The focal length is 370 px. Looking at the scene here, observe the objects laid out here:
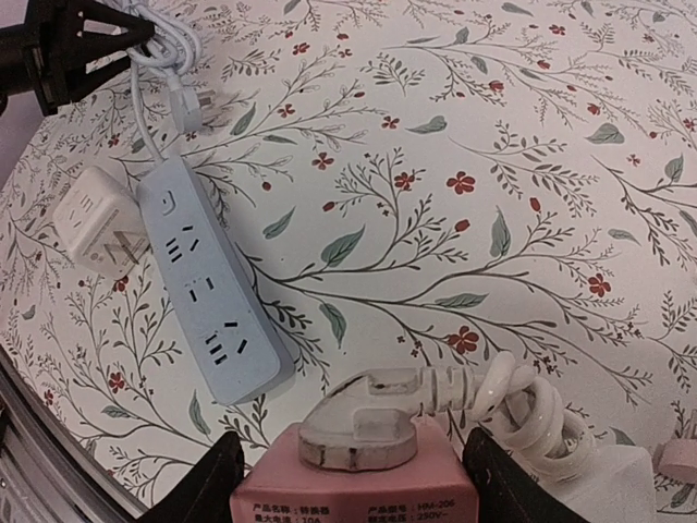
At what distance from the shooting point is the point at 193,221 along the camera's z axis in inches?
8.54

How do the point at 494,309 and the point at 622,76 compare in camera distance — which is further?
the point at 622,76

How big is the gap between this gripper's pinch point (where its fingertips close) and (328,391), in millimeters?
103

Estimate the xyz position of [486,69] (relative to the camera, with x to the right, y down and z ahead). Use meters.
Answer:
(0.106, -0.148, 0.250)

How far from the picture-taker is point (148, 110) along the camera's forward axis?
0.315m

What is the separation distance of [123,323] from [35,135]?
388mm

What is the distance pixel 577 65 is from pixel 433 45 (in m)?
0.123

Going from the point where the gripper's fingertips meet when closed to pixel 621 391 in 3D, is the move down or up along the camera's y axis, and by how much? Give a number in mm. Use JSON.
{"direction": "down", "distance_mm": 20}

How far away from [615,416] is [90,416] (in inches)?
13.64

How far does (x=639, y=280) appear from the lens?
176mm

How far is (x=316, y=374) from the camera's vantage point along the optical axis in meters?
0.198

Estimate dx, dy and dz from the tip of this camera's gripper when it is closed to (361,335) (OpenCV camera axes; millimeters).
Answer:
(5, -12, 108)

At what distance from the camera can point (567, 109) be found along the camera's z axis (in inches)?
8.83

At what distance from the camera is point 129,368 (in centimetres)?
22.2

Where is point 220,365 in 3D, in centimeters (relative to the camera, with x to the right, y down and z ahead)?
(-6.8, 5.5, 18.2)

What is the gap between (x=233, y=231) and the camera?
24.1 centimetres

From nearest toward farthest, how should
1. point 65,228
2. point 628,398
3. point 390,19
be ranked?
point 628,398
point 65,228
point 390,19

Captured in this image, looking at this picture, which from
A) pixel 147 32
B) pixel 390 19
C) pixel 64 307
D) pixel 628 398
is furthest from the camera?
pixel 390 19

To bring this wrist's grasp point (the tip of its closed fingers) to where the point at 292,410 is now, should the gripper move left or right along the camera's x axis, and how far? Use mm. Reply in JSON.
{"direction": "left", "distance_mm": 33}

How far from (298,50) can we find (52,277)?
0.309 metres

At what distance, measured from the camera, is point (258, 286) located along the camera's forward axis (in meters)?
0.224

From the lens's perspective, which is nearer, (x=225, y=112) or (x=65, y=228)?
(x=65, y=228)

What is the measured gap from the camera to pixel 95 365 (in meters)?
0.228

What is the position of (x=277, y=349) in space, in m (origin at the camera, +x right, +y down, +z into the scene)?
(-0.037, 0.046, 0.185)

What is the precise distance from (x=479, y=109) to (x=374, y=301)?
15.4 centimetres

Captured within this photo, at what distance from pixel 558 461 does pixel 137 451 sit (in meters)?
0.248

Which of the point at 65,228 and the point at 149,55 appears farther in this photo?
the point at 149,55
